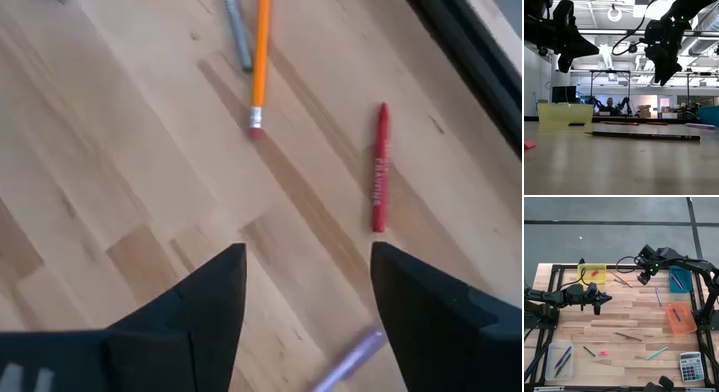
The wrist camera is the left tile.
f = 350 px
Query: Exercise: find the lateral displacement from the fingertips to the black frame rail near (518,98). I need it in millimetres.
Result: Just about 141 millimetres to the right.
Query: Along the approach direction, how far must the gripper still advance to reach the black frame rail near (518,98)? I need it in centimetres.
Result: About 13.6 centimetres, forward only.
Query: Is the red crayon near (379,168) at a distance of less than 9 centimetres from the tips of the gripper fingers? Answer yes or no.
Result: no
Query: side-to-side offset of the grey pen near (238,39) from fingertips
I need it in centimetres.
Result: 4.0 centimetres to the left to line up with the grey pen near (238,39).
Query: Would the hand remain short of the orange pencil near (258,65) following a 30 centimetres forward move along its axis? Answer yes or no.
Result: no
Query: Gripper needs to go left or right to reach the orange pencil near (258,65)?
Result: The answer is left.
